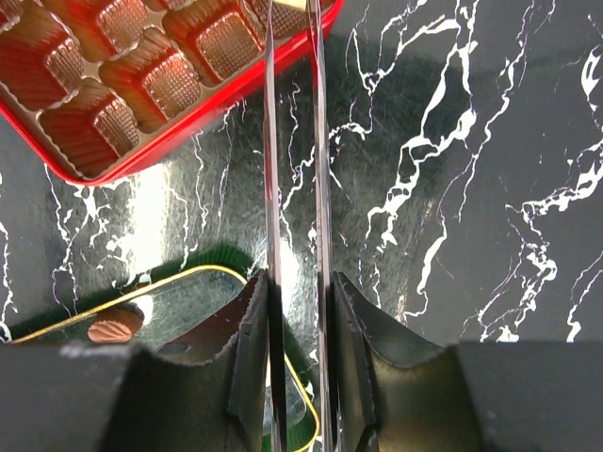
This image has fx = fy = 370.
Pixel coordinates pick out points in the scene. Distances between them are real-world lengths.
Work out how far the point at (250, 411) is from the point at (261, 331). ~2.4 cm
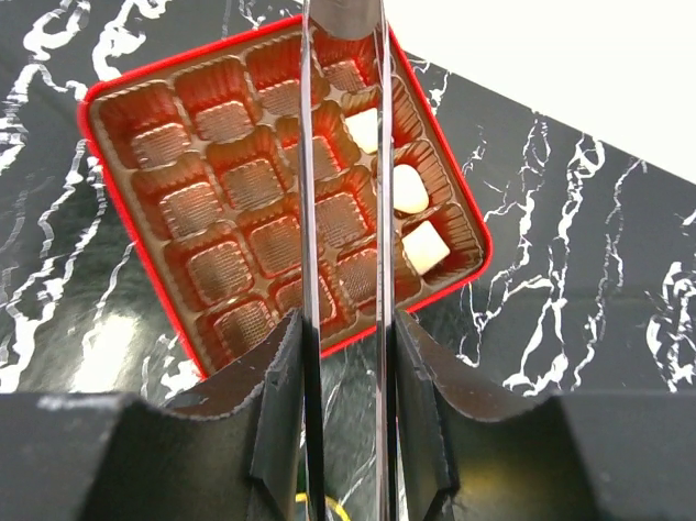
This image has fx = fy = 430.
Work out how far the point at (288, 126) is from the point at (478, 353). ~20.4 cm
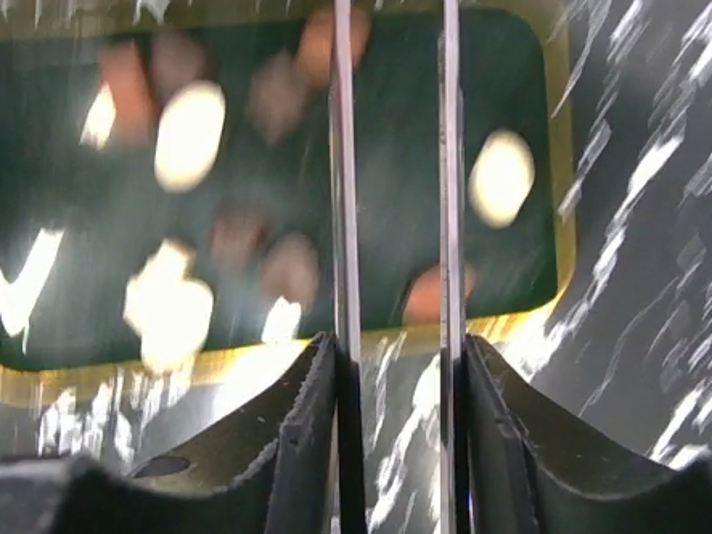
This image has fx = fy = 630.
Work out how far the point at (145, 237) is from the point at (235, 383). ~9.4 cm
